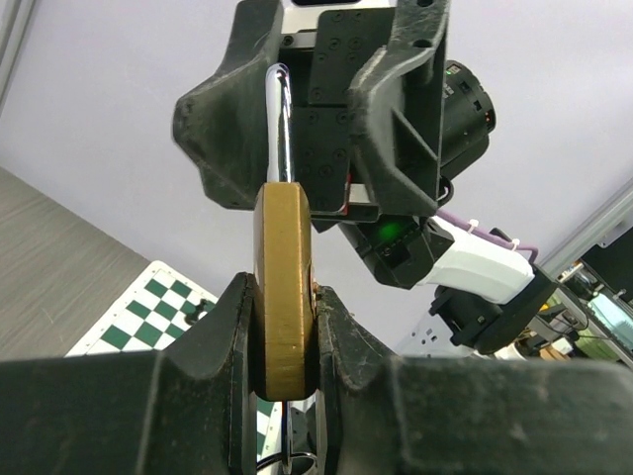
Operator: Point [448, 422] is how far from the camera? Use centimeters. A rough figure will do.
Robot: I'd say 3 cm.
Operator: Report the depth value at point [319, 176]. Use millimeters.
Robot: Point [319, 176] sits about 192 mm away.
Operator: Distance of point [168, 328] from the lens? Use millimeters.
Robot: Its depth is about 720 mm.
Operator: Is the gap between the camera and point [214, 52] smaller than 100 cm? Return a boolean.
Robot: True
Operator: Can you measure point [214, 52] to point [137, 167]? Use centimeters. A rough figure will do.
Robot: Somewhere around 26 cm.
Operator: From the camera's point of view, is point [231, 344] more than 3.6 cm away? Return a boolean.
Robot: True
